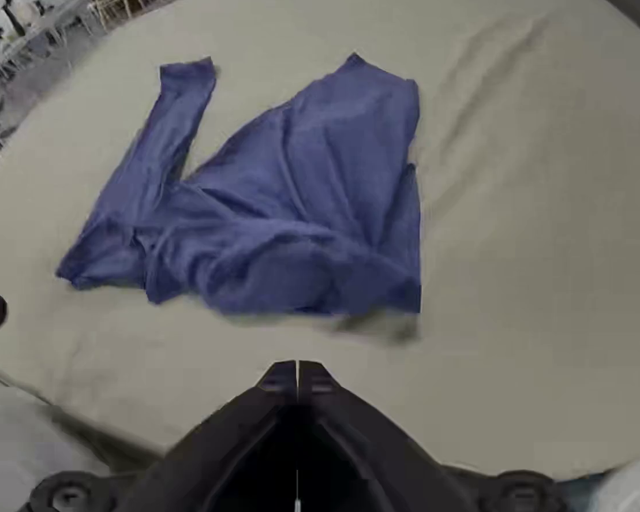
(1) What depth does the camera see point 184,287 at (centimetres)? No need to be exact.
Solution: The depth is 33 cm.
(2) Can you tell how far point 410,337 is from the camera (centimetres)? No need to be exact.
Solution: Roughly 27 cm from the viewpoint.
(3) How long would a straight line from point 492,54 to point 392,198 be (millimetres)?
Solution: roughly 376 mm
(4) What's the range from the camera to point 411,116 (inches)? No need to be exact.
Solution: Point 411,116 sits about 15 in away.
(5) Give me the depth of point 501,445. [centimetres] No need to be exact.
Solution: Maybe 21 cm.
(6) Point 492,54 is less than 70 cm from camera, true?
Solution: yes
